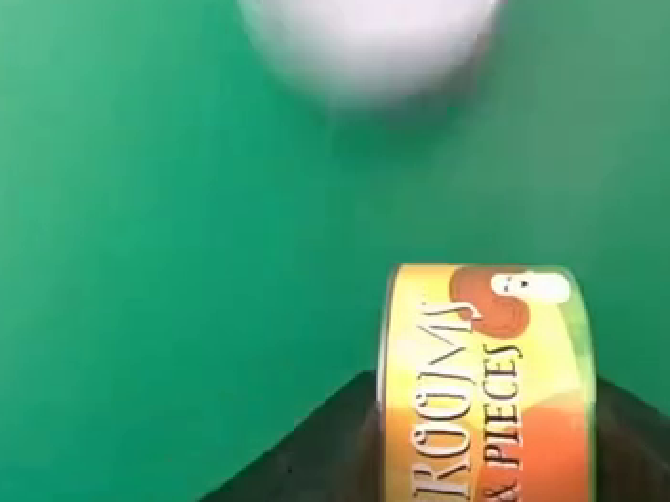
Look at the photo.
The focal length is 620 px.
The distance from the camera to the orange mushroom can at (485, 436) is 0.087 m.
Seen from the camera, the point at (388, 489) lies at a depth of 0.089 m.
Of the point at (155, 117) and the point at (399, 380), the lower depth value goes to the point at (399, 380).
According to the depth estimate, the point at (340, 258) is 0.172 m from the camera.
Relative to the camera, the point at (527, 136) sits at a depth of 0.164 m.
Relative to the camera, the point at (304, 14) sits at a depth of 0.145 m.
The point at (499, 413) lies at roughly 0.087 m from the camera.
